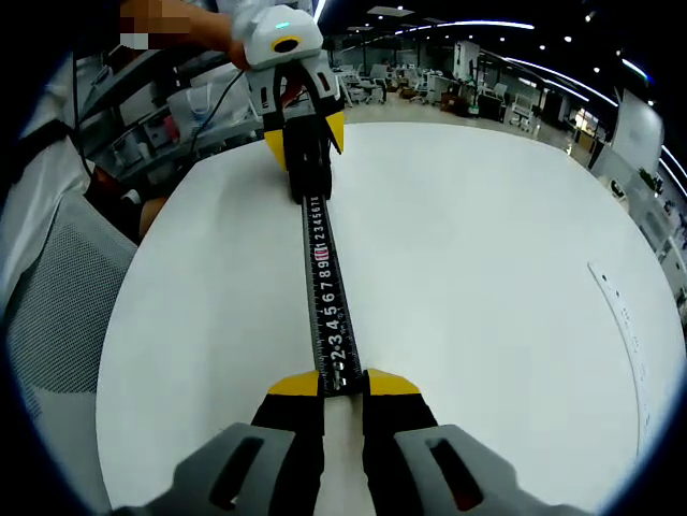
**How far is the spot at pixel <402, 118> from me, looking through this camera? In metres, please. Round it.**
2.83 m from the camera.

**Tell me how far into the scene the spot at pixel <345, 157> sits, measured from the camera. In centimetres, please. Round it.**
I'd say 31 cm.

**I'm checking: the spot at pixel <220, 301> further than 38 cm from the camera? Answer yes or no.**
No.

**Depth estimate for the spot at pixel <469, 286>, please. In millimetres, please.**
Around 163 mm.

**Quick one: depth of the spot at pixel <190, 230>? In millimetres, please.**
Roughly 231 mm from the viewpoint.

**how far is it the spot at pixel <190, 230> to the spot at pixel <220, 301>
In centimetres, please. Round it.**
Looks like 13 cm.

